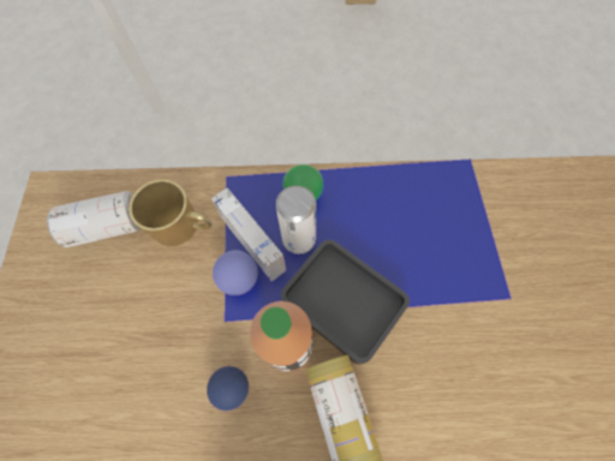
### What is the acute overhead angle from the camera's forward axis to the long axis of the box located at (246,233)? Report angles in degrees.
37

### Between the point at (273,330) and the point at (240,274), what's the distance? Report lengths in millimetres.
191

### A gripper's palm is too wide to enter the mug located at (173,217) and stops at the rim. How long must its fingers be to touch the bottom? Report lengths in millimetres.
72

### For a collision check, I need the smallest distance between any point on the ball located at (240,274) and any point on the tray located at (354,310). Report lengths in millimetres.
42

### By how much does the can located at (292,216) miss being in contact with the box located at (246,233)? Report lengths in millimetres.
23

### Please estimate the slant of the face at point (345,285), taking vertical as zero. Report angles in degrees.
90

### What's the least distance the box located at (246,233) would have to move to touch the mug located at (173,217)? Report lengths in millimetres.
20

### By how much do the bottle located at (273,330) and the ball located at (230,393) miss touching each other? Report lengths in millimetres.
35

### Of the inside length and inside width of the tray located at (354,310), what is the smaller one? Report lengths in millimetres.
110

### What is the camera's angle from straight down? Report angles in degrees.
23

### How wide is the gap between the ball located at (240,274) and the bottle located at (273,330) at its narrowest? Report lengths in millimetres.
63

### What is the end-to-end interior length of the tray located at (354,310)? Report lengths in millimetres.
146

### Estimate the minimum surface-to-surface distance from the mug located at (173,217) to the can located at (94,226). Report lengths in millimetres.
7

